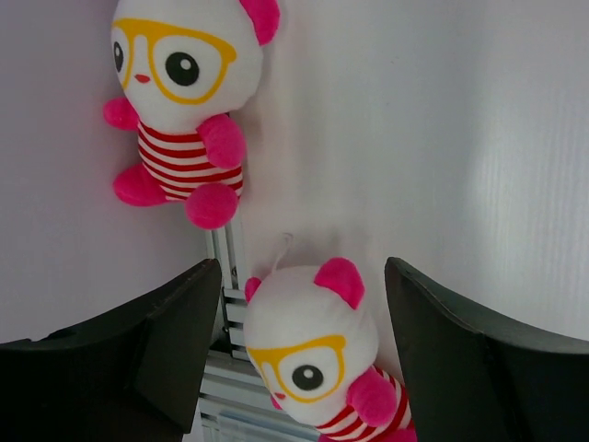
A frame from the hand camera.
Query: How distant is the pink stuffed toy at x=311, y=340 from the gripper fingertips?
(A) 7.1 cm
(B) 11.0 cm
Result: B
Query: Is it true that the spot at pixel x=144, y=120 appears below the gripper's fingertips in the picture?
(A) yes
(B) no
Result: B
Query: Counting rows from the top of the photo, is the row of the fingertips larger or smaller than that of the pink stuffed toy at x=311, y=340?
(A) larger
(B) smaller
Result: B
